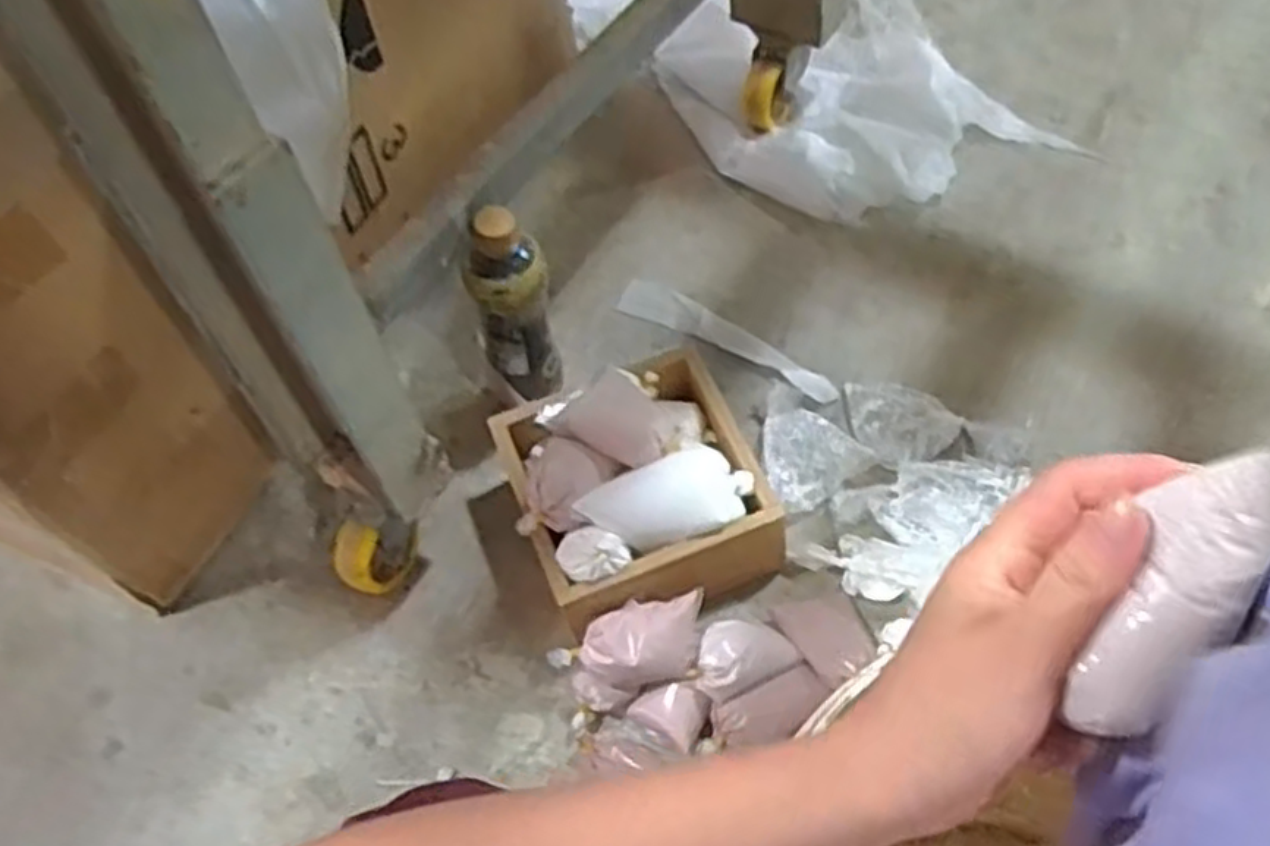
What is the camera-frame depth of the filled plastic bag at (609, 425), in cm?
78.3
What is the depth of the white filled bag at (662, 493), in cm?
75.2
